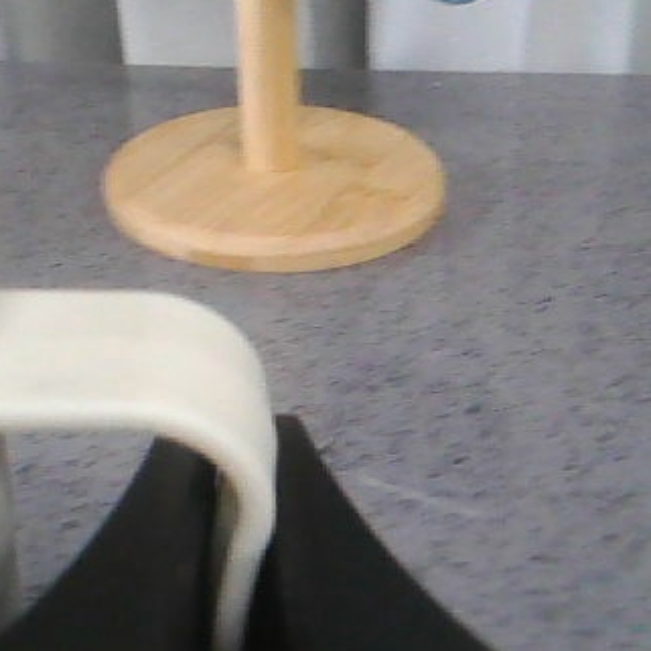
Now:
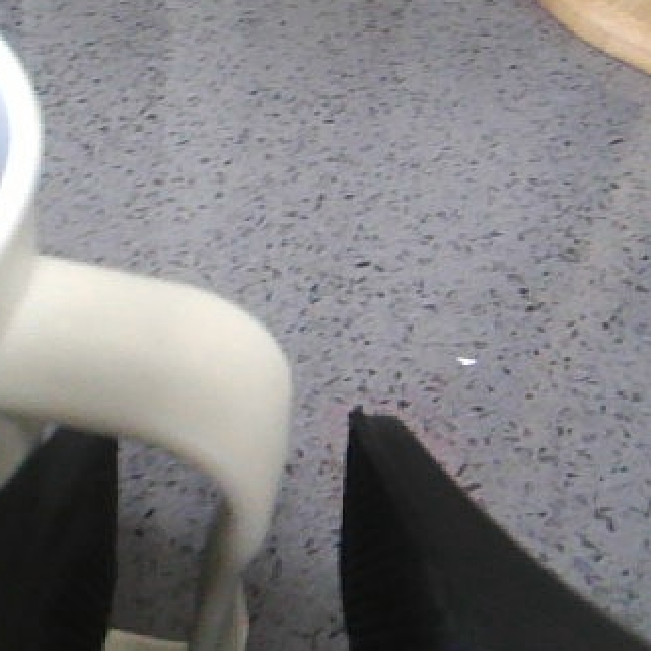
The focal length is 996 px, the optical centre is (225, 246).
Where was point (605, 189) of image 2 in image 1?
hidden
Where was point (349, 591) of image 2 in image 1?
on the gripper
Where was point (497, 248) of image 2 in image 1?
out of view
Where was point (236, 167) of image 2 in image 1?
out of view
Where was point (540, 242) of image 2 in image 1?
out of view
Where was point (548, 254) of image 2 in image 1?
out of view
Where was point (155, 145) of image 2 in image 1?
out of view
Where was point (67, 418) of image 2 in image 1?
moved
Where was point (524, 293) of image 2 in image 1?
out of view
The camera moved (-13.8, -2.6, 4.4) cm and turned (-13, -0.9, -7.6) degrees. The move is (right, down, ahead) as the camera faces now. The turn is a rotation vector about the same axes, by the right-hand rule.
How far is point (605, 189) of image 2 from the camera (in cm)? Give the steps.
Same point in image 1: hidden, so can't triangulate
Estimated depth: about 25.9 cm
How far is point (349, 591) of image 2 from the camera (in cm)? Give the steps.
Same point in image 1: it moves with the camera, so can't triangulate
Estimated depth: about 10.8 cm
